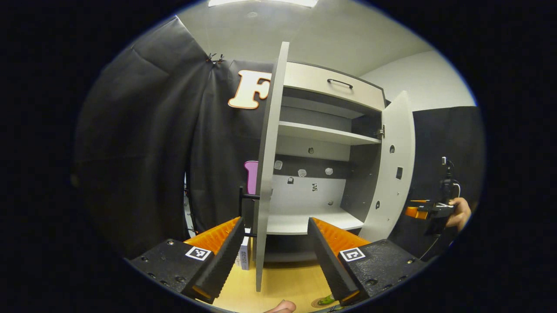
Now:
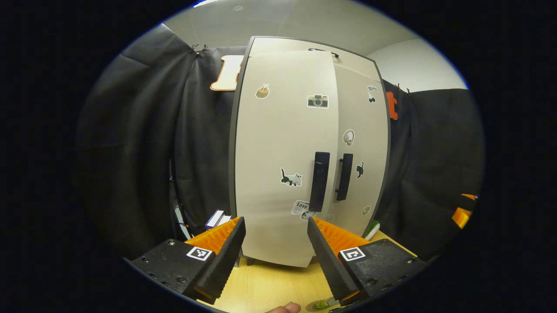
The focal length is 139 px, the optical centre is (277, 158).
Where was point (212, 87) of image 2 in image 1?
[230, 103]
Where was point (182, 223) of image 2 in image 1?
[191, 229]
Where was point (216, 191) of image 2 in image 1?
[229, 201]
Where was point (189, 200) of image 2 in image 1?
[202, 209]
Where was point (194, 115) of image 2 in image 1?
[211, 129]
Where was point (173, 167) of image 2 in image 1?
[188, 177]
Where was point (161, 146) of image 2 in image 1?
[179, 157]
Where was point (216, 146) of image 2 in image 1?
[231, 161]
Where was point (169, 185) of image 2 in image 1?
[183, 194]
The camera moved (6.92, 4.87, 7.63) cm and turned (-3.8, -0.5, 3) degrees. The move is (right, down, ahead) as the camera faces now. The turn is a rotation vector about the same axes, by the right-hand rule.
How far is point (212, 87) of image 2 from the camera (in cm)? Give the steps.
Same point in image 1: (230, 103)
Lens distortion: too large to triangulate
Estimated depth ≈ 59.2 cm
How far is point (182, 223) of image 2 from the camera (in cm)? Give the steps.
Same point in image 1: (191, 229)
Lens distortion: too large to triangulate
Estimated depth ≈ 62.0 cm
